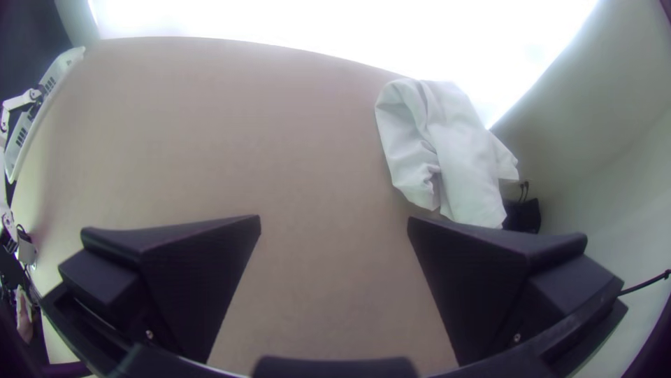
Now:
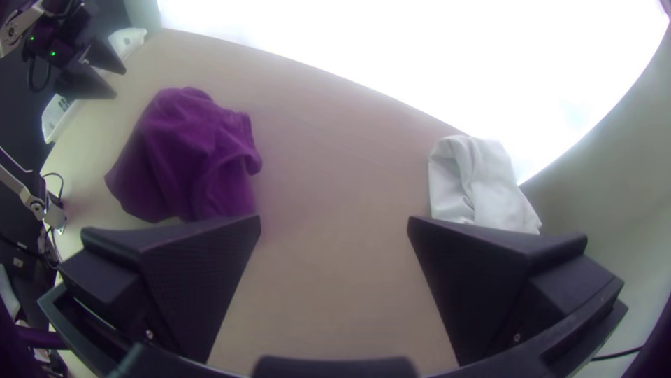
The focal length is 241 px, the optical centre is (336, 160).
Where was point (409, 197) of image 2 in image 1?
[359, 151]
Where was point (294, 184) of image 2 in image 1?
[231, 159]
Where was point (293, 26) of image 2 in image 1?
[225, 9]
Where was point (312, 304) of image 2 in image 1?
[271, 287]
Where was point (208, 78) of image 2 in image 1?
[143, 75]
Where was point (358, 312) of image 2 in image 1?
[325, 288]
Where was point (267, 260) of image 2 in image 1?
hidden
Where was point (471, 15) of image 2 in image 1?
out of view
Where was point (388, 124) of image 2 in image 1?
[326, 81]
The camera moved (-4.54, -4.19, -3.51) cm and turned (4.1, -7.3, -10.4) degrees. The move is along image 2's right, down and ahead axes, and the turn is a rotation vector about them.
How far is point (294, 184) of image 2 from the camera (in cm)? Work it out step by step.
Same point in image 1: (231, 159)
Lens distortion: too large to triangulate
Depth by eye: about 40.2 cm
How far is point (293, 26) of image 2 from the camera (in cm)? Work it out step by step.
Same point in image 1: (225, 9)
Lens distortion: too large to triangulate
Depth by eye: about 73.9 cm
